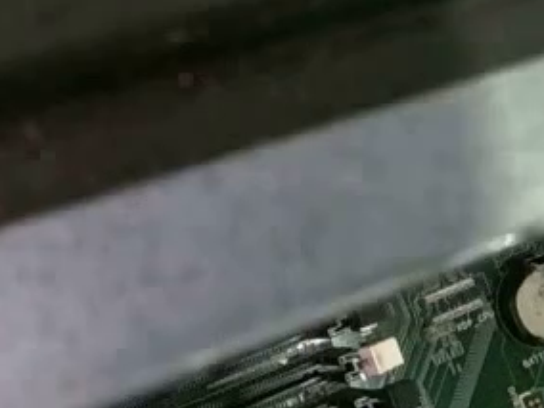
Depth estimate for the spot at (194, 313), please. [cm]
2.6
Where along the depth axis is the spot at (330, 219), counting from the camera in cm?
2.8
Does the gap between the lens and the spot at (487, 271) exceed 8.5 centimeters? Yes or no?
yes
